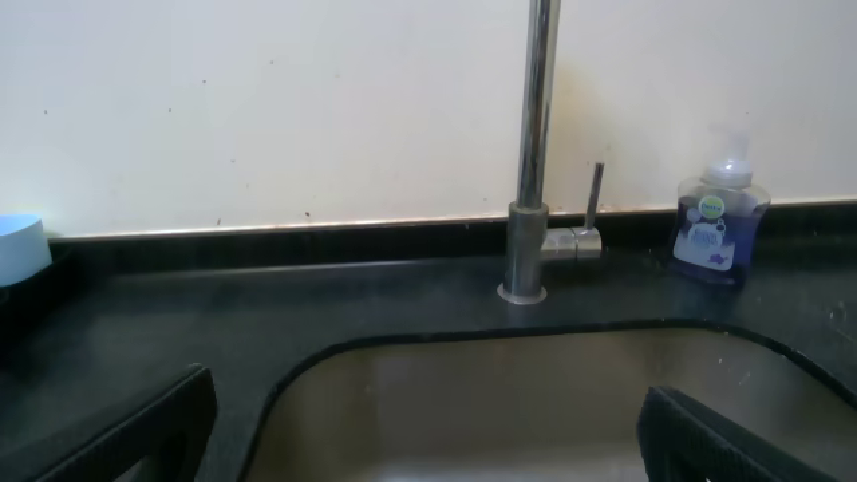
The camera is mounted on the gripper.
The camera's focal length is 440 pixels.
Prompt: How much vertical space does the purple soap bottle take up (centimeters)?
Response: 11.2 centimetres.

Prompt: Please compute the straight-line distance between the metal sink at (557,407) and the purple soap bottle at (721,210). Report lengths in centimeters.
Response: 24.9 centimetres.

